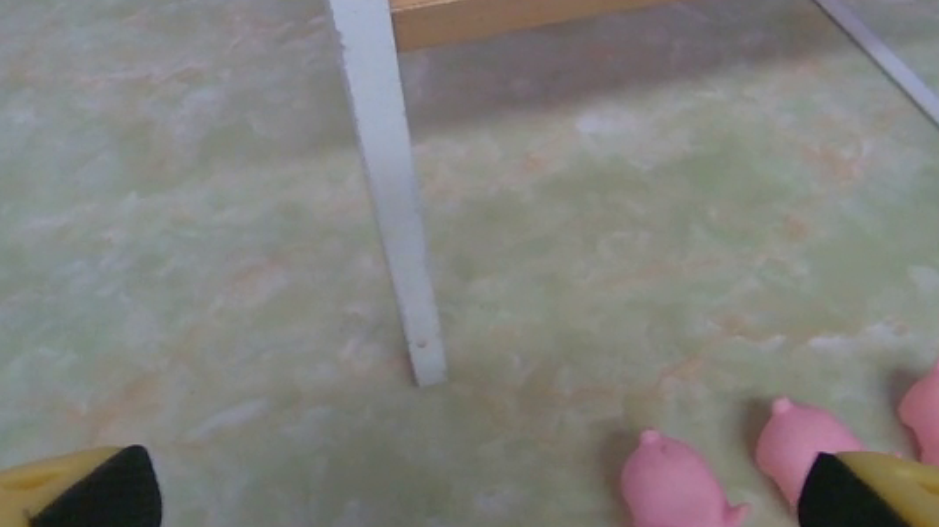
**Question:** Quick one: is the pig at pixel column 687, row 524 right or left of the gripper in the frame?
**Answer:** right

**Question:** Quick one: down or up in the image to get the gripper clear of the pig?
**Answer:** up

